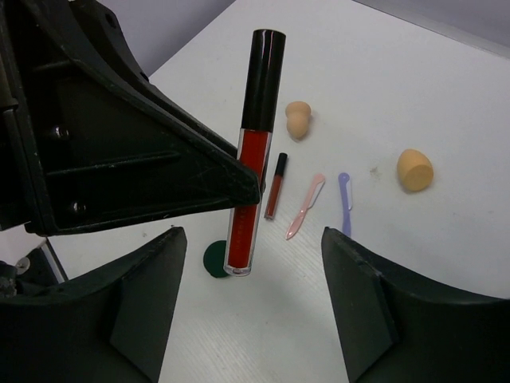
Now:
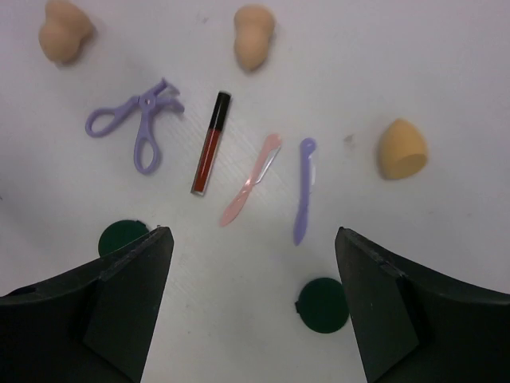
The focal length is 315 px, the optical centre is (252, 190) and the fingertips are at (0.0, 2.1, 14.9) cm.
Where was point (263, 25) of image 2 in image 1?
[303, 111]
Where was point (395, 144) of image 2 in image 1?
[405, 162]
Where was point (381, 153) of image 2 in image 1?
[399, 175]
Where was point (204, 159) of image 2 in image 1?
[271, 194]
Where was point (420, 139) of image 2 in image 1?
[422, 156]
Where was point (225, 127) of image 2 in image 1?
[286, 174]
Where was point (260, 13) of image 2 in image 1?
[301, 105]
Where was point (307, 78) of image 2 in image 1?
[339, 137]
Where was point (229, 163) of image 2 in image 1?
[290, 196]
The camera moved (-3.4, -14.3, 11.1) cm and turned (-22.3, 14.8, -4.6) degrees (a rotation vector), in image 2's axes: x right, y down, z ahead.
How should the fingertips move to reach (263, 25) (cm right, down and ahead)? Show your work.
Same point in image 1: (303, 111)
Lens distortion: small
Without the rotation = (303, 111) rotated by (22.3, -14.8, 4.6) degrees = (235, -38)
Shift in y = -38 − 25 = -63 px
Pixels from centre = -38 − 190 = -228 px
Depth = (focal length × move down − pixels from centre × move ahead) ÷ shift = (315 × (-14.3) − (-228) × 11.1) ÷ (-63) = (-4504.5 − (-2530.8)) ÷ (-63) = -1973.7 ÷ (-63) = 31.3 cm
Right of the camera = (x − centre x) × depth ÷ focal length = (263 − 252) × 31.3 ÷ 315 = 1.1 cm
Down from the camera = (y − centre y) × depth ÷ focal length = (25 − 190) × 31.3 ÷ 315 = -16.4 cm
From the fingertips = (right, down, depth) − fingertips = (1.1, -16.4, 31.3) − (0.0, 2.1, 14.9) = (1.1, -18.5, 16.4) cm
If I closed now, would that point be between the fingertips? no
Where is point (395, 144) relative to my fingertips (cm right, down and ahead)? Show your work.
Same point in image 1: (405, 162)
Lens distortion: small
Without the rotation = (405, 162) rotated by (22.3, -14.8, 4.6) degrees = (330, 46)
Shift in y = 46 − 144 = -98 px
Pixels from centre = 46 − 190 = -144 px
Depth = (focal length × move down − pixels from centre × move ahead) ÷ shift = (315 × (-14.3) − (-144) × 11.1) ÷ (-98) = (-4504.5 − (-1598.4)) ÷ (-98) = -2906.1 ÷ (-98) = 29.7 cm
Right of the camera ≈ 13.6 cm
Down from the camera ≈ -4.4 cm
From the fingertips = (right, down, depth) − fingertips = (13.6, -4.4, 29.7) − (0.0, 2.1, 14.9) = (13.6, -6.5, 14.8) cm
If I closed now, would that point be between the fingertips? no
